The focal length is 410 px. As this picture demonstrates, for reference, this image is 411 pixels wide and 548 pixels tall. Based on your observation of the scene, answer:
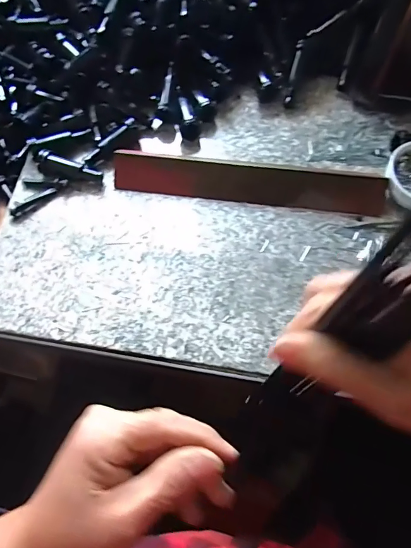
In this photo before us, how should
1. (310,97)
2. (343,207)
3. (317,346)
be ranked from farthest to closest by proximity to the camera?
(310,97), (343,207), (317,346)

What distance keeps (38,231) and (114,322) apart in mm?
125

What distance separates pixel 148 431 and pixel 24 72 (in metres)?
0.418

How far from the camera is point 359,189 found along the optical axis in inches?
16.39

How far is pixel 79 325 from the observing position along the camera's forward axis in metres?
0.352

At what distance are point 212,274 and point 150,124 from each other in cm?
19.1

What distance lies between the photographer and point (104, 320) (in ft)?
1.170

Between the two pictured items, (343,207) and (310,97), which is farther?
(310,97)

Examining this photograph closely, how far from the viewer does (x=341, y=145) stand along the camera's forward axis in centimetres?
45.0

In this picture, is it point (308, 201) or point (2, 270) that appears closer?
point (2, 270)

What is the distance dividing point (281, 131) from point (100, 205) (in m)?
0.212

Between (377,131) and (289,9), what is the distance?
16.8 cm

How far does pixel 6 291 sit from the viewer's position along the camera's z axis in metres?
0.366

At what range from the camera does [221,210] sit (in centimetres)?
41.0

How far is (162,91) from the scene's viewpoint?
0.443 meters

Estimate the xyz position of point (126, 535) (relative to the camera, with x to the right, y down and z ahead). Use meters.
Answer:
(-0.039, 0.128, 0.195)

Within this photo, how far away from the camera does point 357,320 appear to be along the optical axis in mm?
197

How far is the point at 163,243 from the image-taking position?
391mm

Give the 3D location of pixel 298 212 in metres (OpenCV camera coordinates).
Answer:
(0.090, -0.061, 0.414)

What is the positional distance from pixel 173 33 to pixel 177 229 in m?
0.220

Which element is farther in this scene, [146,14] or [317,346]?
[146,14]

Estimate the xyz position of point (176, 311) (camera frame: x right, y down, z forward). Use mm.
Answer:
(-27, 33, 362)

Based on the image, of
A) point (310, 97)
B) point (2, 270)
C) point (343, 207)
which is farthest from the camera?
point (310, 97)
